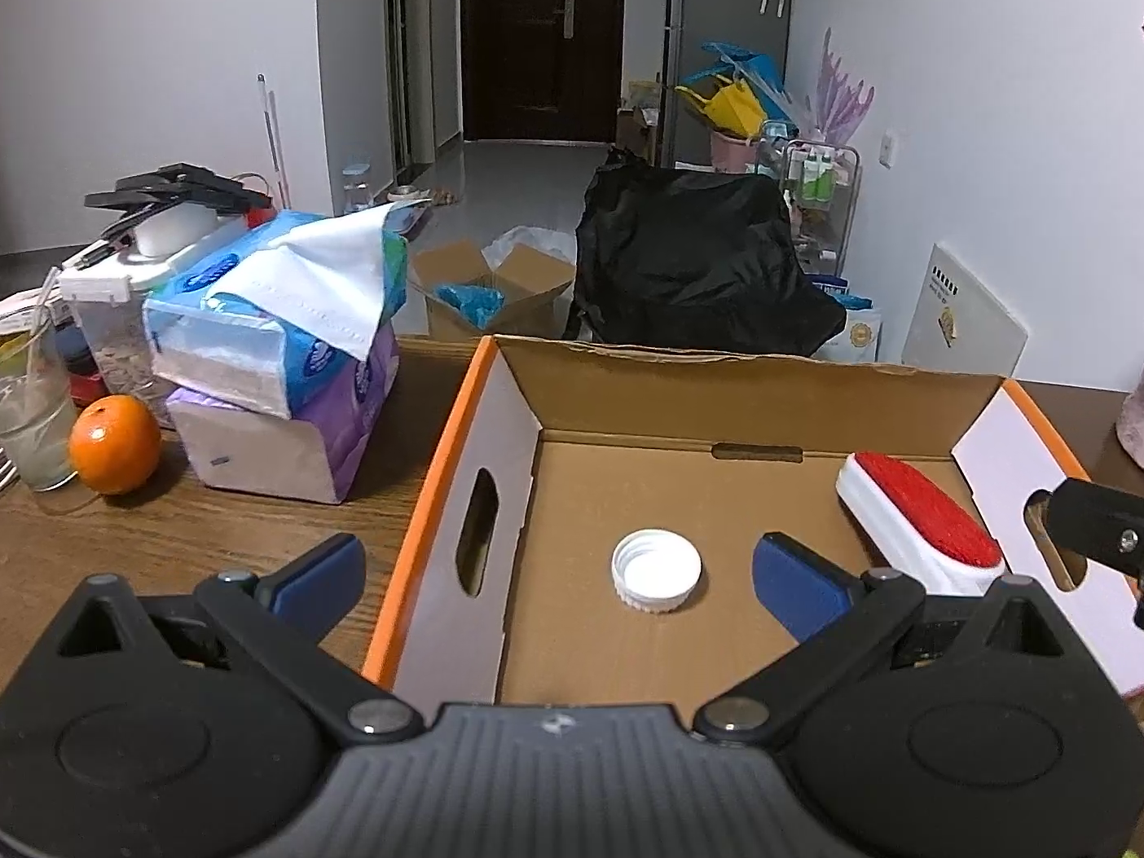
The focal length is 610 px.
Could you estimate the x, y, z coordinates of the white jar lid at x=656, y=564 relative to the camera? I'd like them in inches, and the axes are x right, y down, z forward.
[1.7, 3.1, 10.5]
